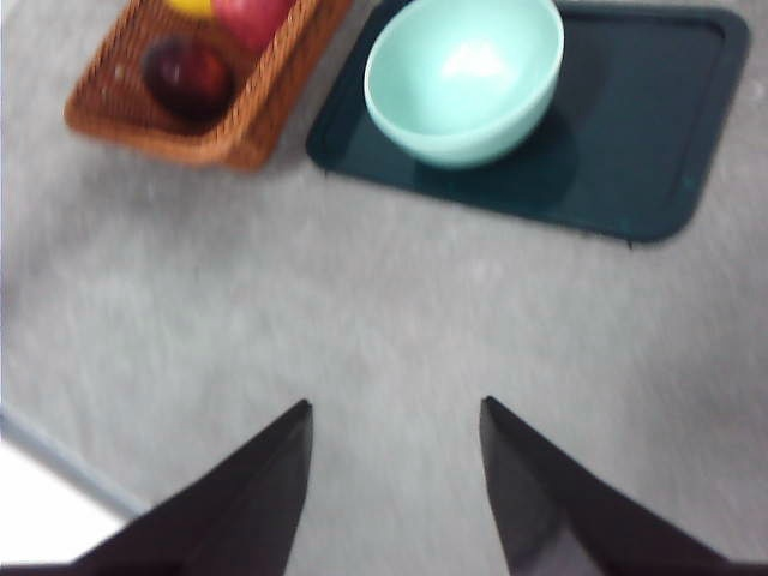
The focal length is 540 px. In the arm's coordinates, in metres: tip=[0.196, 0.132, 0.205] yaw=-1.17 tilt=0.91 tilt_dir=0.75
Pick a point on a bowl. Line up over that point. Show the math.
Bowl: at (467, 75)
Where the gripper would land: (536, 495)
Error right in the image ≈ -0.015 m
Error up in the image ≈ 0.273 m
Image right, in the arm's axes = (cos(yaw), sin(yaw)) = (cos(-1.17), sin(-1.17)) = (0.390, -0.921)
Image up, in the arm's axes = (-sin(yaw), cos(yaw)) = (0.921, 0.390)
Move = error right * image right + error up * image up = -0.015 * (0.390, -0.921) + 0.273 * (0.921, 0.390) = (0.246, 0.120) m
Target = tip + move = (0.196, 0.132) + (0.246, 0.120) = (0.442, 0.252) m
Distance to move = sqrt(0.246^2 + 0.120^2) = 0.274 m
Lined up already (within 0.02 m)? 0.274 >= 0.02, so no
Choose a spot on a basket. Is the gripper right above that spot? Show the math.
Basket: at (180, 126)
Where the gripper would land: (536, 495)
Error right in the image ≈ -0.267 m
Error up in the image ≈ 0.304 m
Image right, in the arm's axes = (cos(yaw), sin(yaw)) = (cos(-1.17), sin(-1.17)) = (0.390, -0.921)
Image up, in the arm's axes = (-sin(yaw), cos(yaw)) = (0.921, 0.390)
Move = error right * image right + error up * image up = -0.267 * (0.390, -0.921) + 0.304 * (0.921, 0.390) = (0.176, 0.364) m
Target = tip + move = (0.196, 0.132) + (0.176, 0.364) = (0.372, 0.496) m
Distance to move = sqrt(0.176^2 + 0.364^2) = 0.404 m
Lined up (within 0.02 m)? 0.404 >= 0.02, so no
